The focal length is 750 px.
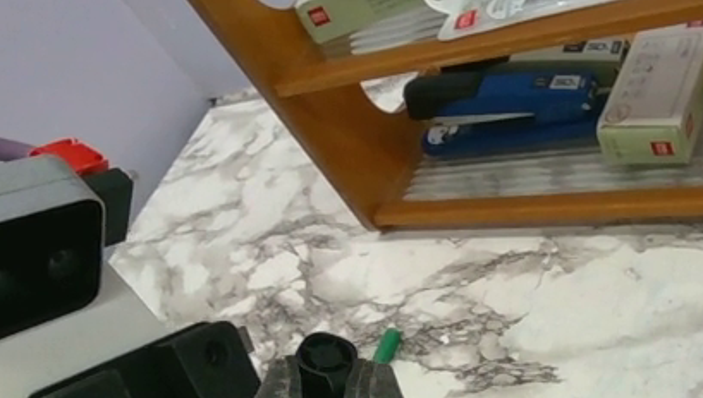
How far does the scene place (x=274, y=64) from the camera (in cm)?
50.4

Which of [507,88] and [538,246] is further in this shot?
[507,88]

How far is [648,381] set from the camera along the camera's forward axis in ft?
1.30

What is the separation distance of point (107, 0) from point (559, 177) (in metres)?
0.60

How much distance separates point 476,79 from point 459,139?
2.24 inches

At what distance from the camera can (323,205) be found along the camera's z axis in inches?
26.62

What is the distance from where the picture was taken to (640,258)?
45.7 cm

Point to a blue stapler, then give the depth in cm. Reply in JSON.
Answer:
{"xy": [513, 102], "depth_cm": 55.2}

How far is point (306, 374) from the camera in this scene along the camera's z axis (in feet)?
0.43

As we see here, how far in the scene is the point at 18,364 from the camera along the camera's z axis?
0.20 meters

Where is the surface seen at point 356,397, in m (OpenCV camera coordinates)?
(0.001, 0.032, 0.117)

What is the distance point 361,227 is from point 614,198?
0.22m

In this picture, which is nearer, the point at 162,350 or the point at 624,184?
the point at 162,350

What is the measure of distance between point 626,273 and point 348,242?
0.788ft

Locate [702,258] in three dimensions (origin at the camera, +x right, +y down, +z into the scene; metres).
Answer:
(0.208, 0.035, 0.435)

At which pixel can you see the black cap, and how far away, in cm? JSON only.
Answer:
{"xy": [325, 367], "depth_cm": 13.5}

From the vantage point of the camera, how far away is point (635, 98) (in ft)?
1.59

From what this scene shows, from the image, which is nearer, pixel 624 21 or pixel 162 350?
pixel 162 350

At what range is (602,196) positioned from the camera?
0.48 meters
